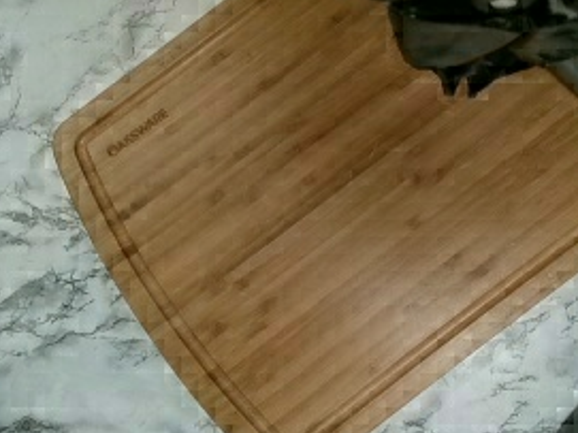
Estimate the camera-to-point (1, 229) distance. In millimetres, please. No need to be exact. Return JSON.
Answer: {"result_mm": 495}
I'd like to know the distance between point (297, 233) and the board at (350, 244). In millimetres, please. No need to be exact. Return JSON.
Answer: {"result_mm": 37}
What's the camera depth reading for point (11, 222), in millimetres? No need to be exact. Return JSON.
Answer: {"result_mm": 494}
